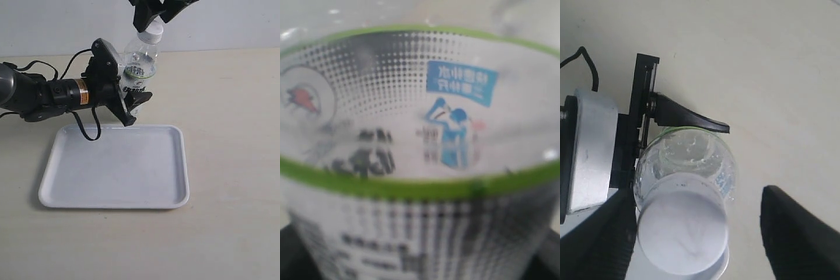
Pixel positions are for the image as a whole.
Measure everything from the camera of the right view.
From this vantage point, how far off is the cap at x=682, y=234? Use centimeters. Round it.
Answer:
11 centimeters
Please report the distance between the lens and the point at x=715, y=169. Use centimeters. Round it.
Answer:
17 centimeters
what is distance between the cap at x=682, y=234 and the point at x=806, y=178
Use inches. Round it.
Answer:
10 inches
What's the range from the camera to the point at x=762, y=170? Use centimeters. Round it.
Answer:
34 centimeters
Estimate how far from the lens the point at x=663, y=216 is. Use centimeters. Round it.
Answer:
11 centimeters
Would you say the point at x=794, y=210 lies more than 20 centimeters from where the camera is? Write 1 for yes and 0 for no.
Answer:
0
